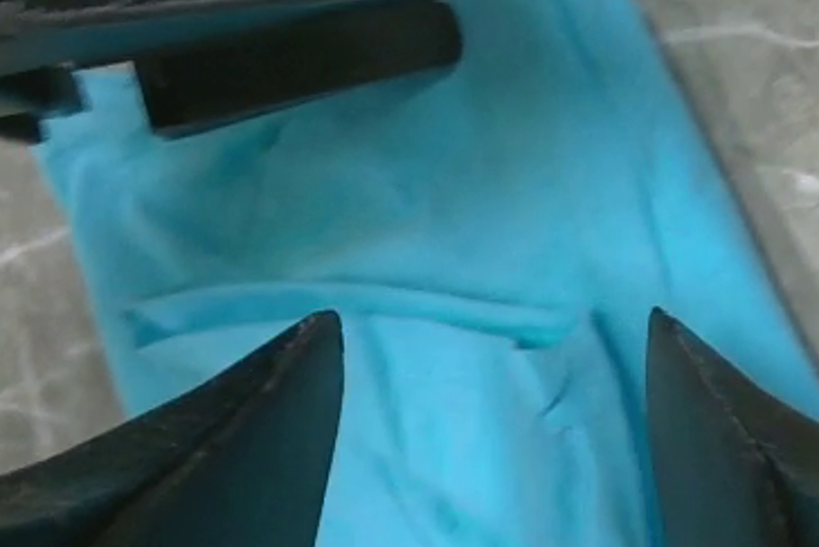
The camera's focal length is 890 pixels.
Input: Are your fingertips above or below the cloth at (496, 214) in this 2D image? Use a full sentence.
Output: The fingertips appear below the cloth at (496, 214) in the 2D image.
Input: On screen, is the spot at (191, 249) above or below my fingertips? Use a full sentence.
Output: In the frame, the spot at (191, 249) is above the fingertips.
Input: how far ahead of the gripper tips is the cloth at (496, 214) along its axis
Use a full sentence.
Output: The fingertips would come level with the cloth at (496, 214) after a forward move of 5.4 cm.
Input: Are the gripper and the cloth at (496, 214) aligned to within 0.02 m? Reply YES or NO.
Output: NO
